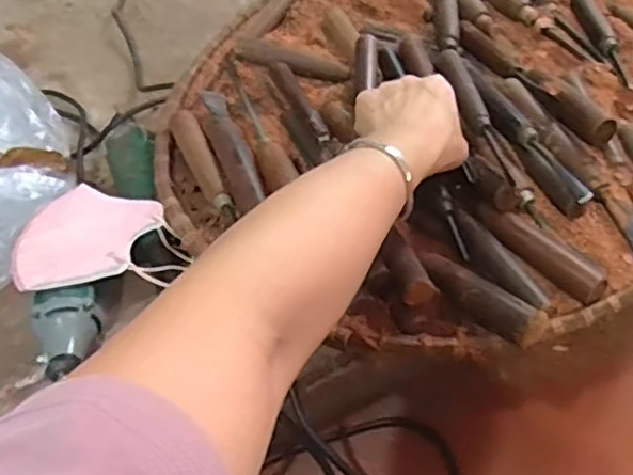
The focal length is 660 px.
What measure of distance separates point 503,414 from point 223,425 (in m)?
0.38

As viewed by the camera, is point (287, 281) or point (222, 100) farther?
point (222, 100)

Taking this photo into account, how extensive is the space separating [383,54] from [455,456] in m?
0.38

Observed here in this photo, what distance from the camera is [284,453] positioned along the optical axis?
573 millimetres

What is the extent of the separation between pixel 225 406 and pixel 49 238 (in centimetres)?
39.9

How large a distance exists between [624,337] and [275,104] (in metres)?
0.39

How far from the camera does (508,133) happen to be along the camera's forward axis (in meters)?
0.54

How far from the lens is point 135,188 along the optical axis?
0.62m

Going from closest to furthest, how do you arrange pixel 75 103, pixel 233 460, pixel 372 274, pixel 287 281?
pixel 233 460 → pixel 287 281 → pixel 372 274 → pixel 75 103

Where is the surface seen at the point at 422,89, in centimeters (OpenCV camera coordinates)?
(7.9, -11.1, 49.0)

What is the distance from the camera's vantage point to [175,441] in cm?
19.5

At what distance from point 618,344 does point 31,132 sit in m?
0.56

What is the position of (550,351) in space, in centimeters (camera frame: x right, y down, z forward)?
(20.8, 10.2, 56.7)

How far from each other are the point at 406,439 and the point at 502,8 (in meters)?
0.45

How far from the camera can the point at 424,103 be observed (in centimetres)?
47.8

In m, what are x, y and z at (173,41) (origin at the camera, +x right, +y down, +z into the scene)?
(-0.175, -0.243, 0.850)

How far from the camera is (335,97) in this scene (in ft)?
2.03

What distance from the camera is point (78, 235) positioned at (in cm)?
57.0

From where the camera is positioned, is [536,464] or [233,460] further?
[536,464]

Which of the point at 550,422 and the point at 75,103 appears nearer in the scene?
the point at 550,422

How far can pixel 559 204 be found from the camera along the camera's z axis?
505mm

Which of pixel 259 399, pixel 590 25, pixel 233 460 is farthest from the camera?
pixel 590 25

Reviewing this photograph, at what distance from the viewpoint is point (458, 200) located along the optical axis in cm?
53.4
